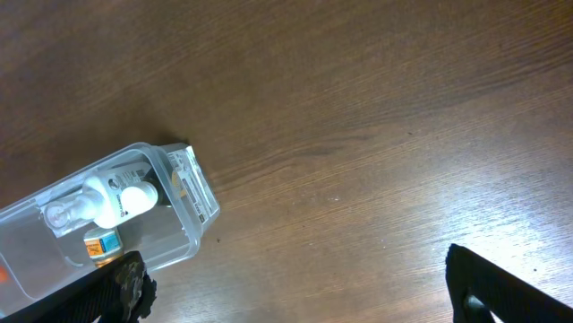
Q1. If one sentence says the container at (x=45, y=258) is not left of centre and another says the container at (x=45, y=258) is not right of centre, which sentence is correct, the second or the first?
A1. the second

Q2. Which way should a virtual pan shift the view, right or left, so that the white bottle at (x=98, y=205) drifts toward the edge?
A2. right

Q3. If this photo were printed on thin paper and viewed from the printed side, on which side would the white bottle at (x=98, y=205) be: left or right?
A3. left

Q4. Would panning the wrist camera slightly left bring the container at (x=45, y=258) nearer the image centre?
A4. yes

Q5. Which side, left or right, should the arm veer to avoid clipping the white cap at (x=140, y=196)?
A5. right

